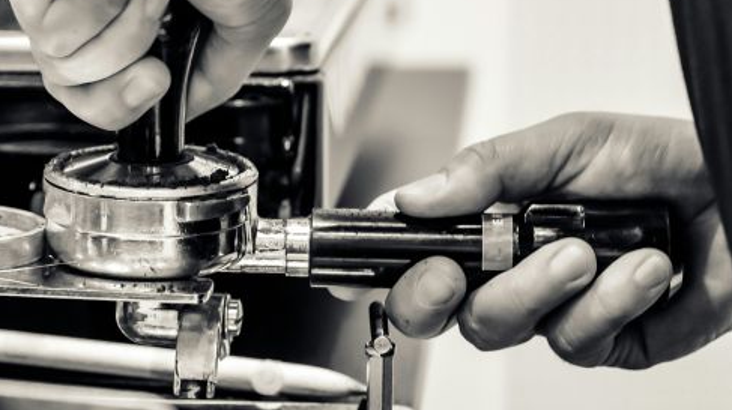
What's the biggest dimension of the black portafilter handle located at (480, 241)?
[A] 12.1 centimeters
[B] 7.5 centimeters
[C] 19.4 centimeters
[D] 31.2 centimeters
[A]
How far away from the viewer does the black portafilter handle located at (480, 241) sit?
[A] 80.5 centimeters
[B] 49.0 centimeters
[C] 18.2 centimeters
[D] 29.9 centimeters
[A]
